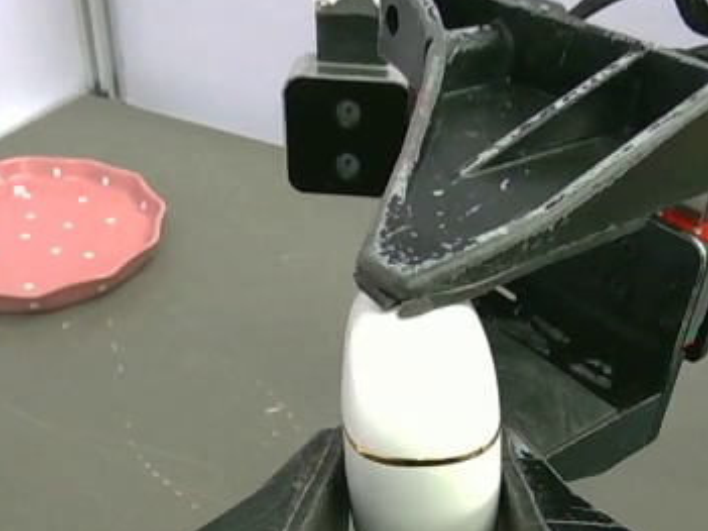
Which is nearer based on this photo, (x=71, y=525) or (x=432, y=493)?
(x=432, y=493)

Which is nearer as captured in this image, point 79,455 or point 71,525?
point 71,525

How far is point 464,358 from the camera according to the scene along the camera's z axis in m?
0.11

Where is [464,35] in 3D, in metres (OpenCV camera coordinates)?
(0.025, -0.050, 0.178)

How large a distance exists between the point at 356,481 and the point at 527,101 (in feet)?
0.33

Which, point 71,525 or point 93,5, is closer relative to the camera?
point 71,525

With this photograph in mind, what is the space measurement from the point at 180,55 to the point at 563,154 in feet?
2.57

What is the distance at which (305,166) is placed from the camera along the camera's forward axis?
0.866ft

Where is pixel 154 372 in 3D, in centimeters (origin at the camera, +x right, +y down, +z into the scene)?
(-12.9, 7.0, 51.6)

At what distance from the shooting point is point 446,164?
143 mm

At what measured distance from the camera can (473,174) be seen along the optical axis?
14.0 cm

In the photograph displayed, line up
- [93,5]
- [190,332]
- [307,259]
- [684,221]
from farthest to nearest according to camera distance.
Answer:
1. [93,5]
2. [307,259]
3. [190,332]
4. [684,221]

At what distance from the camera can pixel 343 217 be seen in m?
0.69

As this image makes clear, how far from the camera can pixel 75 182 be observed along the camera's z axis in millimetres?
687

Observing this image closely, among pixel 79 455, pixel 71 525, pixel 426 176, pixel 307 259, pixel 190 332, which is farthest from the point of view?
pixel 307 259

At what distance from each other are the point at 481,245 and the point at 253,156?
67.1 centimetres

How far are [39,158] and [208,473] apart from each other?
1.193ft

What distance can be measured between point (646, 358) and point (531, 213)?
70mm

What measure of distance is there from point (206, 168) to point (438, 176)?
63.3cm

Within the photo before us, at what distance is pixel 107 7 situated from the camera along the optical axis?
34.45 inches

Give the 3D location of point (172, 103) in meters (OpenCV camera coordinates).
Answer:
(-0.199, -0.176, 0.908)

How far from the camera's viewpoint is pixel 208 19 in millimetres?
836

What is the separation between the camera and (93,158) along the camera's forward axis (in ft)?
2.46
